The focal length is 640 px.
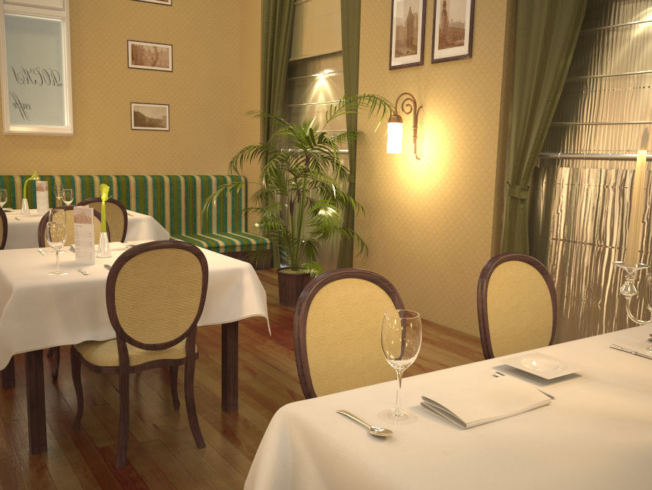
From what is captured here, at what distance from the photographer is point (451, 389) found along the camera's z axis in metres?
1.55

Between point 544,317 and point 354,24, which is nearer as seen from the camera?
point 544,317

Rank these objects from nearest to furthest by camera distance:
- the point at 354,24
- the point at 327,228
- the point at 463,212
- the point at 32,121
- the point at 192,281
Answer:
the point at 192,281 < the point at 463,212 < the point at 327,228 < the point at 354,24 < the point at 32,121

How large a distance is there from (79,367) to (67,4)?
15.7ft

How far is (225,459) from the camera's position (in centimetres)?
274

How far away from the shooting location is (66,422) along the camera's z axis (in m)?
3.07

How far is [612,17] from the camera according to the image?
398 centimetres

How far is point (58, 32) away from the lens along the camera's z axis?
6.54 meters

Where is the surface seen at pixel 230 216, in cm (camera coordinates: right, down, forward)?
(-114, -33, 760)

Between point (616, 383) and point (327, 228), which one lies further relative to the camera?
point (327, 228)

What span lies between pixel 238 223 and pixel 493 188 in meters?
3.85

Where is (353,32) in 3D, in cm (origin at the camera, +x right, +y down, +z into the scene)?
(24, -192, 582)

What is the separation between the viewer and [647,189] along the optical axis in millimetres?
3814

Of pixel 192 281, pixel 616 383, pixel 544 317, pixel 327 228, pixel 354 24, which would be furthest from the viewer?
pixel 354 24

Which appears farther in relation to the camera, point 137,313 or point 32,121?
point 32,121

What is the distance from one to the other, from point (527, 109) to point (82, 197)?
14.9ft

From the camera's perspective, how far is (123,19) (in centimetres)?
682

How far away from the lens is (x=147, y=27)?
6.97 metres

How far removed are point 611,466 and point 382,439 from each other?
42cm

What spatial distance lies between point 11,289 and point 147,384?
1186mm

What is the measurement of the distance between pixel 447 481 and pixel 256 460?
1.51 feet

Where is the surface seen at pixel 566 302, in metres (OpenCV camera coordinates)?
(1.60, 0.39, 4.30)

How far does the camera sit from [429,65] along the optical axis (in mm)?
4995
